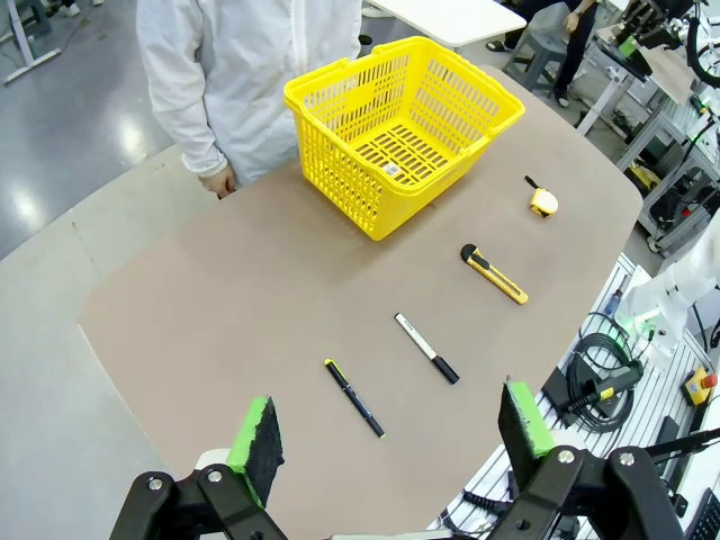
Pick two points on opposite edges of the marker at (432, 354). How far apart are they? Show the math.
Real size ≈ 13.7 cm
Edge pixels: (396, 314), (456, 381)
Size in the image = √((456 - 396)² + (381 - 314)²) = 90 px
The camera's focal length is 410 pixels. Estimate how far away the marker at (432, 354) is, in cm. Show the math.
Distance from the camera = focal length · real size / size in the image = 410 · 13.7 / 90 = 62.4 cm
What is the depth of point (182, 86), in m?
0.670
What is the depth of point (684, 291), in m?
0.721
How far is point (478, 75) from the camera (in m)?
0.657
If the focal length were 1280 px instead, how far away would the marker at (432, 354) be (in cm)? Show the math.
Distance from the camera = focal length · real size / size in the image = 1280 · 13.7 / 90 = 194.8 cm
